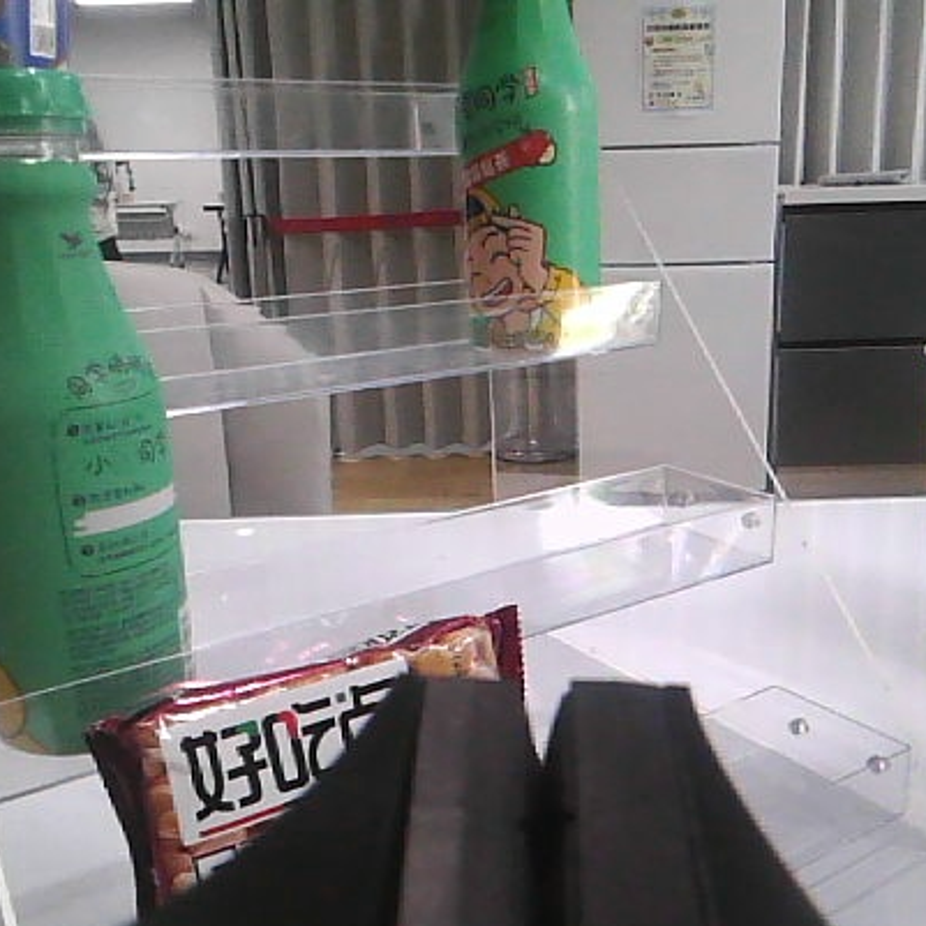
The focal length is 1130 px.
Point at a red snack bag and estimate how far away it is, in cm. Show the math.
Location: (202, 767)
Endpoints: (121, 818), (463, 616)
Size in pixels = √((463 - 121)² + (818 - 616)²) = 397 px
Physical size ≈ 12.4 cm
Depth = focal length · physical size / size in pixels = 1130 · 12.4 / 397 = 35.3 cm
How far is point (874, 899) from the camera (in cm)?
44.0
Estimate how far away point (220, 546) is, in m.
0.870
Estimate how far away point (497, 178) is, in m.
0.502
